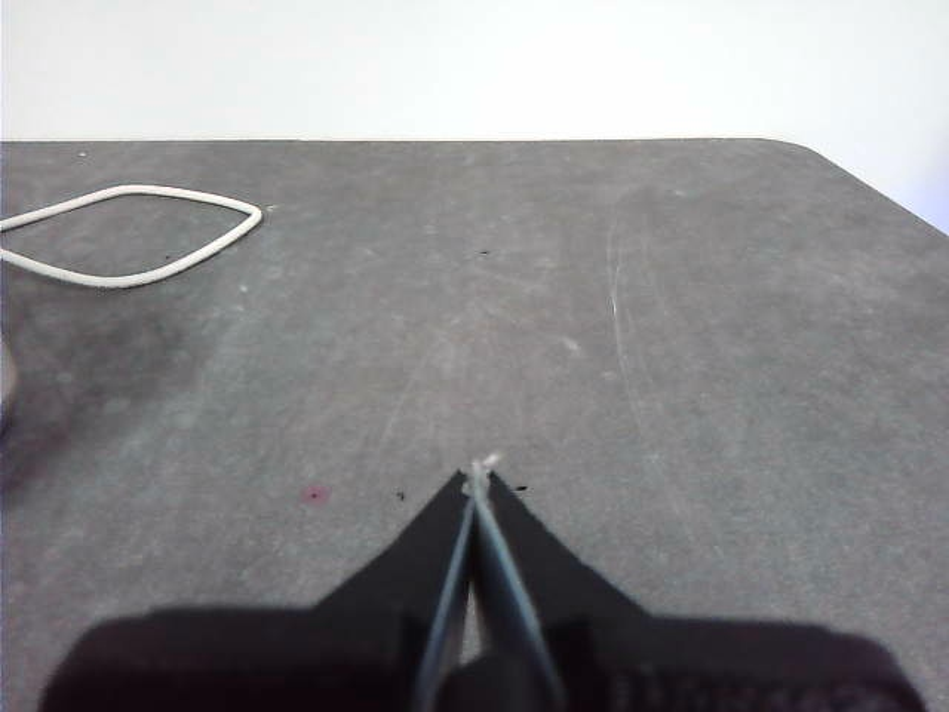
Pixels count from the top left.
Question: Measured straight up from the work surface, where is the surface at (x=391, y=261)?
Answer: 0.0 cm

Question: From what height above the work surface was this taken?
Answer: 21.2 cm

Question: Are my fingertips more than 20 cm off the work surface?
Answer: no

